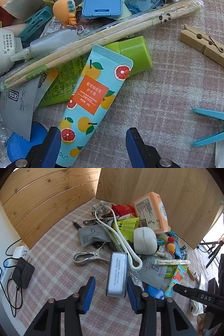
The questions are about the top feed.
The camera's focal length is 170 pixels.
Prompt: Tell me how wide the orange-print hand cream tube @ (92, 102) is. No need to be exact. Tell me briefly.
Response: Around 30 millimetres across.

